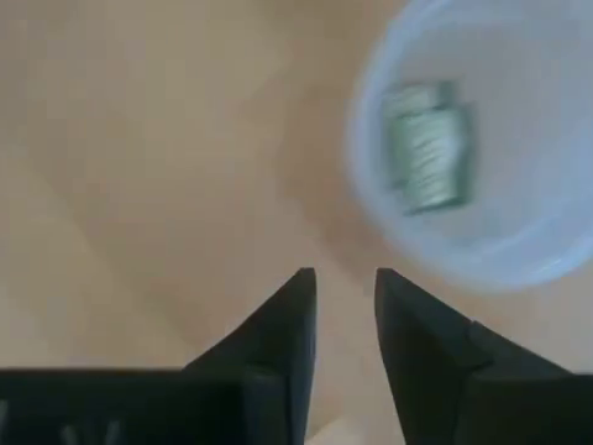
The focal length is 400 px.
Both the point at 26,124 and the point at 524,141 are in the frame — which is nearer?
the point at 26,124

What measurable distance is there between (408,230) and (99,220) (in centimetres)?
16.3

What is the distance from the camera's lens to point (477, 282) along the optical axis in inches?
9.10

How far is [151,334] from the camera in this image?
0.700 ft

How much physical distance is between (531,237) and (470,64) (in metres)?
0.105

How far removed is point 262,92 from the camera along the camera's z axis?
0.205 meters

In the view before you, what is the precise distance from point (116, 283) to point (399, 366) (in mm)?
168

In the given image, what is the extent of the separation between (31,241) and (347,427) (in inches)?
7.80

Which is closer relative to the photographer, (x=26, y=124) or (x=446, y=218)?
(x=26, y=124)

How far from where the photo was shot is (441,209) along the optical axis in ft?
0.722

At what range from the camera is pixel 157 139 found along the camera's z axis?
202 millimetres

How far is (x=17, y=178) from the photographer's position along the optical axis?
0.197 meters

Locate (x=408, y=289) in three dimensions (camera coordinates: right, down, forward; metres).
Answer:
(0.025, 0.015, 0.089)

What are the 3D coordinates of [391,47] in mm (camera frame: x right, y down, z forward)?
(49, -91, 208)

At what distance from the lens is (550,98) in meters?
0.222

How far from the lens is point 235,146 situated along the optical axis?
0.677 ft

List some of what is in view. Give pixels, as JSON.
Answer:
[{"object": "round clear cup", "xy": [514, 148]}]

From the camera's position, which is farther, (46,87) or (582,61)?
(582,61)
